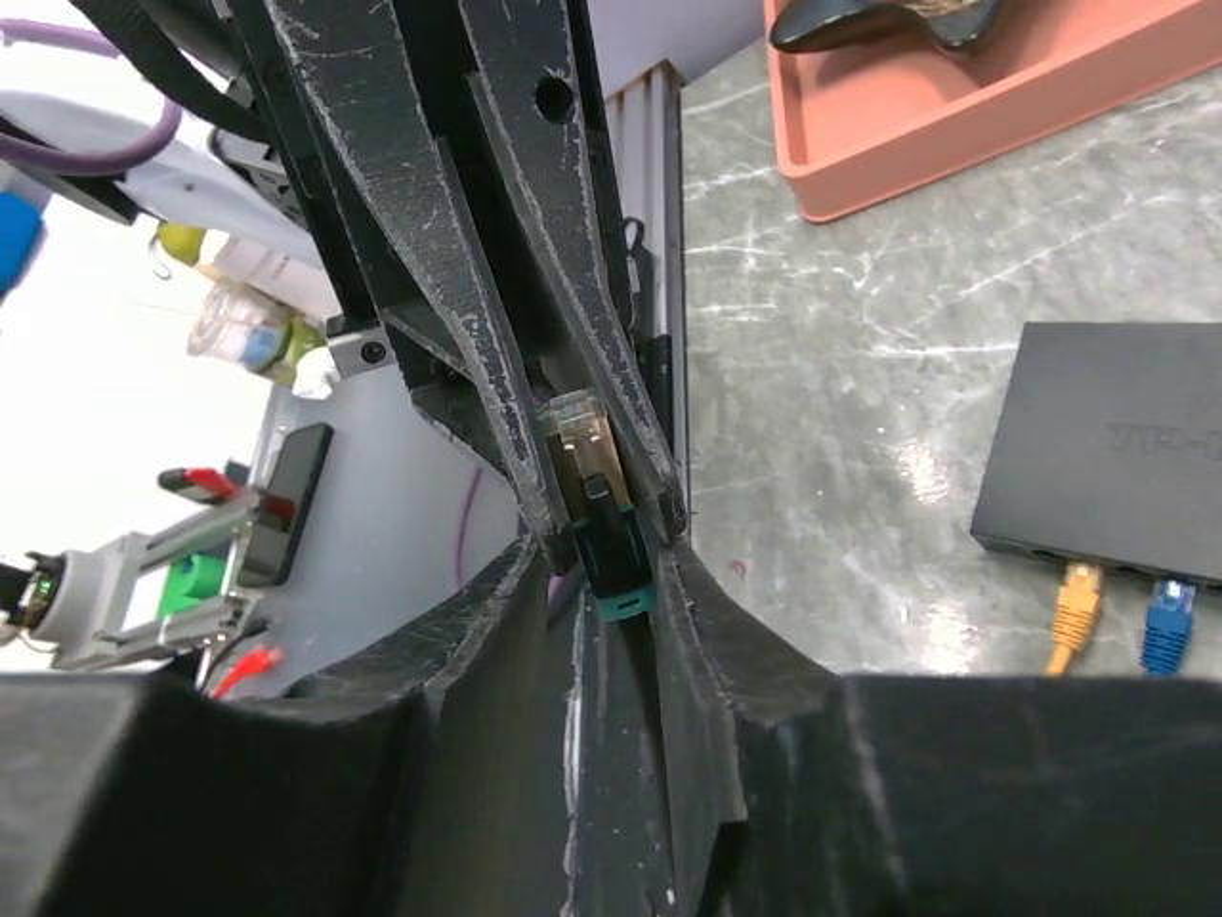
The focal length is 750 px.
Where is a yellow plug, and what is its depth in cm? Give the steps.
Position in the image: (1075, 619)
Edge pixels: (1068, 664), (1085, 564)
Size in the image = √((1085 - 1068)² + (664 - 564)²) = 101 px
True size ≈ 3.8 cm
Distance = focal length · true size / size in the image = 750 · 3.8 / 101 = 28.2 cm
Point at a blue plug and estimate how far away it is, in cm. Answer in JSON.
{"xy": [1169, 616], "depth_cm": 26.4}
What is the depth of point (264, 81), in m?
0.145
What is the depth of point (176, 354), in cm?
92.3
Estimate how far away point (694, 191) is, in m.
0.549
